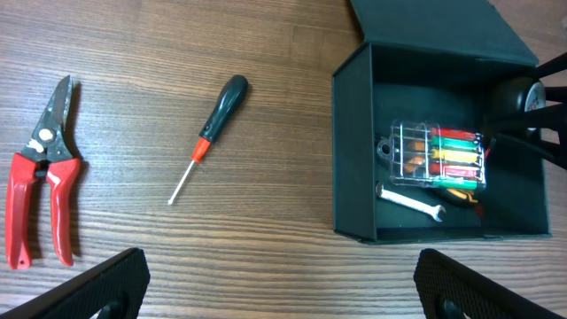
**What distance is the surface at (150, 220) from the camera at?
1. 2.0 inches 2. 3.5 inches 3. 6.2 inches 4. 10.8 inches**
4

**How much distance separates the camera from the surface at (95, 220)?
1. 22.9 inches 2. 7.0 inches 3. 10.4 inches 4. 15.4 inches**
3

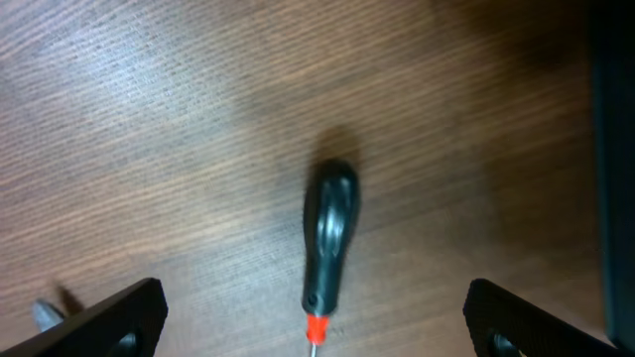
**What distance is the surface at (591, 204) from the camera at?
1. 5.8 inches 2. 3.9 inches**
1

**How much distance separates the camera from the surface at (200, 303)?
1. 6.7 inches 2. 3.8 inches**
1

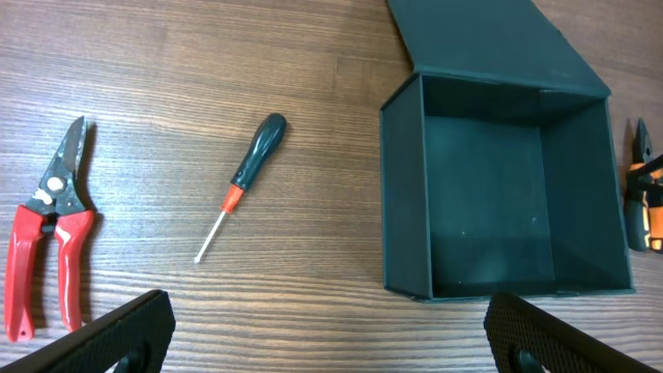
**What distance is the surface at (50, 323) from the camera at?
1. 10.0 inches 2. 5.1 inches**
1

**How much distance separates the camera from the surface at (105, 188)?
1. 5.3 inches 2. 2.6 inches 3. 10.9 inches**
3

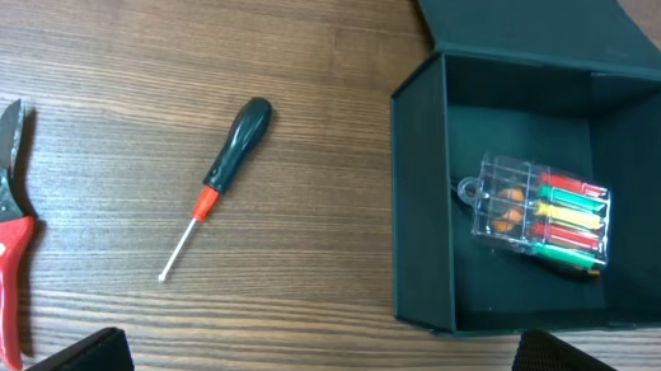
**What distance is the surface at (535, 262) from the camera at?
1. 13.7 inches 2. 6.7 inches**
1

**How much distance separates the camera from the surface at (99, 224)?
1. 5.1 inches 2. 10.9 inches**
2

